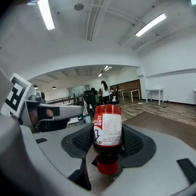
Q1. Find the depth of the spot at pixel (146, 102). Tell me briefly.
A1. 2.81 m from the camera.

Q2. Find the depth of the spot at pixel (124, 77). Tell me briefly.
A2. 5.04 m from the camera.

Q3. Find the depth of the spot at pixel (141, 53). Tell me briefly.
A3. 2.51 m from the camera.

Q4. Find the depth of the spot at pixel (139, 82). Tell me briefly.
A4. 3.59 m from the camera.

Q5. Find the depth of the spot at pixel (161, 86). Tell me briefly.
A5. 2.01 m from the camera.

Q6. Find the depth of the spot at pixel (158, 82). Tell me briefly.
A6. 2.11 m from the camera.

